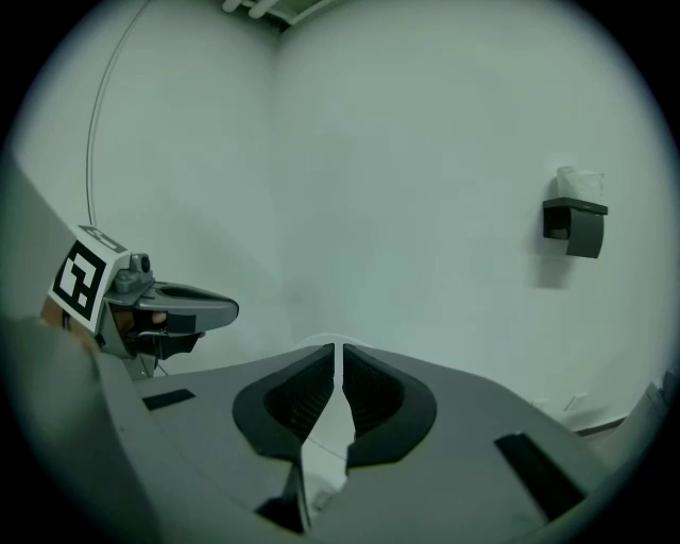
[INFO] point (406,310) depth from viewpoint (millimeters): 521
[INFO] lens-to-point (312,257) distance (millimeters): 672
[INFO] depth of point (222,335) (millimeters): 517
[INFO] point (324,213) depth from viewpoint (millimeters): 597
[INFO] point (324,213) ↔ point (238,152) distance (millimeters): 461
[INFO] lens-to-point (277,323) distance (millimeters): 752
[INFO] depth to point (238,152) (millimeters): 513
